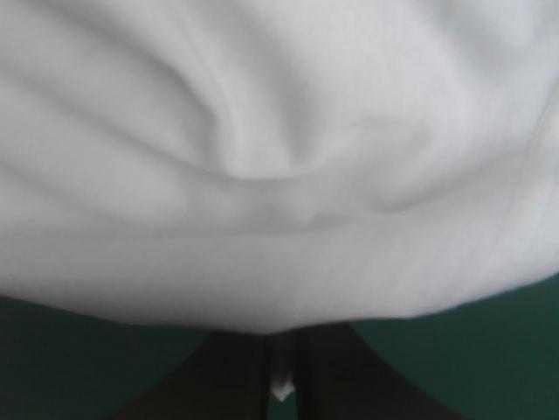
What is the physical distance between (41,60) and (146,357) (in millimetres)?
94

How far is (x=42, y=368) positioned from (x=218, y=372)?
3.95 inches

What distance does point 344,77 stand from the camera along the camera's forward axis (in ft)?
0.304

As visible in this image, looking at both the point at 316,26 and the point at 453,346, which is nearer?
the point at 316,26

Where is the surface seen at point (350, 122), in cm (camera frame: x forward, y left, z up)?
(9.9, -1.6, 1.5)

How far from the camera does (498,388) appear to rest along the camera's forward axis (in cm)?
14.5

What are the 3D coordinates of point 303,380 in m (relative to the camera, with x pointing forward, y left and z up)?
(0.089, -0.005, -0.039)

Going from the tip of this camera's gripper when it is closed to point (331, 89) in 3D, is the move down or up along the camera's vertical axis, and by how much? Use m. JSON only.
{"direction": "up", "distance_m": 0.054}

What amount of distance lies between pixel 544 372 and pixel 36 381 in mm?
166

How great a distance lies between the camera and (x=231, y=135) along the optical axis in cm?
9.9

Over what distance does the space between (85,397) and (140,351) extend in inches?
1.26

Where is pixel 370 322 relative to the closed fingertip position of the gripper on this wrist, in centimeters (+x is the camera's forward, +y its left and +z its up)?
(0.7, -2.6, -0.8)

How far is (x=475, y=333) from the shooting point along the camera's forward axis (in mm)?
132

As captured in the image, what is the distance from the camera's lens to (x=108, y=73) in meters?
0.093

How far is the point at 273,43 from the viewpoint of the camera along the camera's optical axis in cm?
8.9

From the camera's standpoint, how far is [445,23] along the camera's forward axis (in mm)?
89

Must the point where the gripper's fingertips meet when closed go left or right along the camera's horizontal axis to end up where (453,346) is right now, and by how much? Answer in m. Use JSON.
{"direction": "right", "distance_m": 0.053}

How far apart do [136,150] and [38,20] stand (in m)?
0.032

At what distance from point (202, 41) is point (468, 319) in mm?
108

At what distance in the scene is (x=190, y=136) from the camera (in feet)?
0.326

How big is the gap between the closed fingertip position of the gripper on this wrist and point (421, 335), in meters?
0.045

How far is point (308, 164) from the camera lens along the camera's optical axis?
10.3 cm

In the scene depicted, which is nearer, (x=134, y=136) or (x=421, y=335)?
(x=134, y=136)

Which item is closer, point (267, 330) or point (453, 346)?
point (267, 330)

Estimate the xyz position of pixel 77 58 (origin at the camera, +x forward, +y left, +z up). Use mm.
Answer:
(91, 42, 28)
